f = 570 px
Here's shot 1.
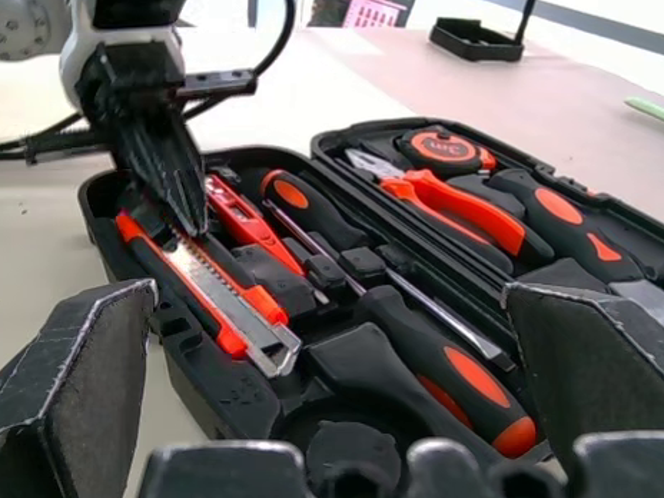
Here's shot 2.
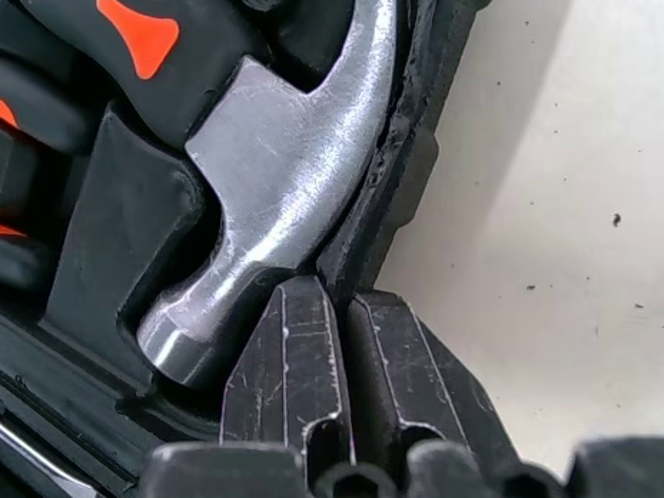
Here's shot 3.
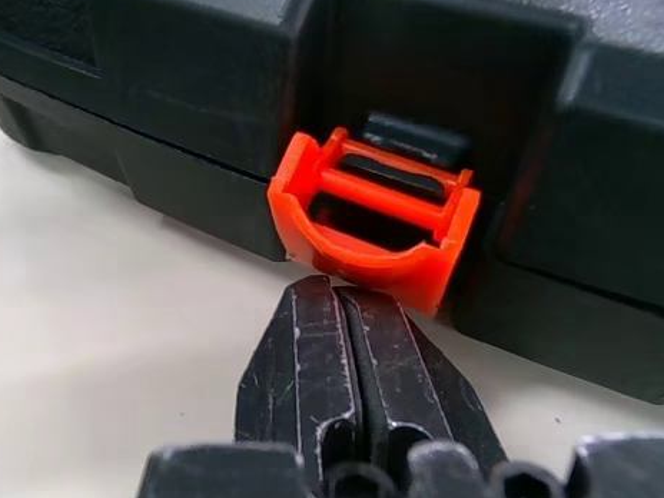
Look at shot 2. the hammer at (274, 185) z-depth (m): 0.103
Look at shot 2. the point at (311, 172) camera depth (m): 0.100
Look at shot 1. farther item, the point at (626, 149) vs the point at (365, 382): point at (626, 149)
